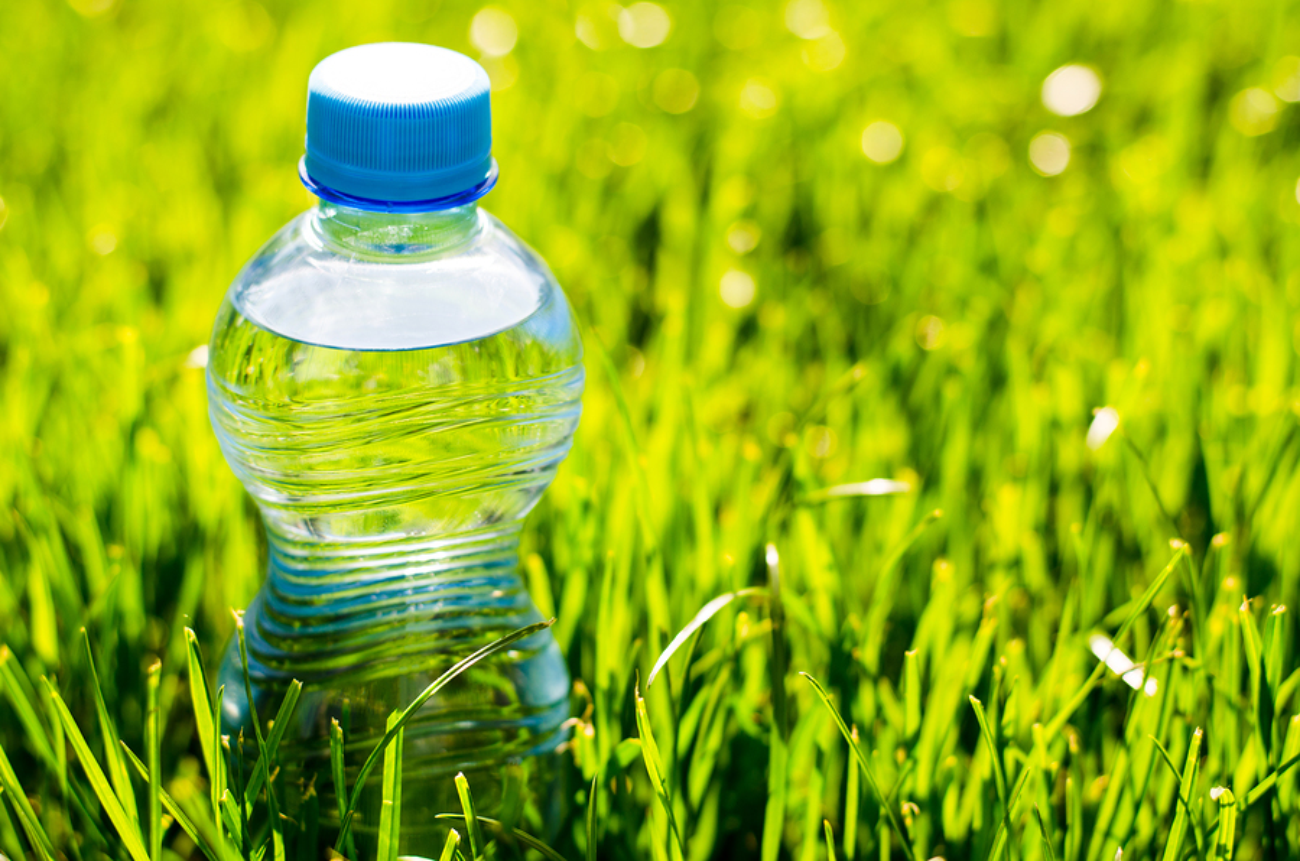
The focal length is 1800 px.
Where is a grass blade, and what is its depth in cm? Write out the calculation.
Position in the image: (415, 708)
Edge pixels: (334, 847), (539, 621)
Size in pixels = √((539 - 334)² + (847 - 621)²) = 305 px
True size ≈ 4.9 cm
Distance from the camera = focal length × true size / size in pixels = 1800 × 4.9 / 305 = 28.9 cm
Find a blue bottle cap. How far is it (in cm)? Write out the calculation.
Position in the image: (399, 129)
Edge pixels: (308, 124), (491, 133)
Size in pixels = √((491 - 308)² + (133 - 124)²) = 183 px
True size ≈ 3.0 cm
Distance from the camera = focal length × true size / size in pixels = 1800 × 3.0 / 183 = 29.5 cm
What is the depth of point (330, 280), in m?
0.32
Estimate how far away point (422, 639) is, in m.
0.33
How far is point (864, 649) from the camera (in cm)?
34.0
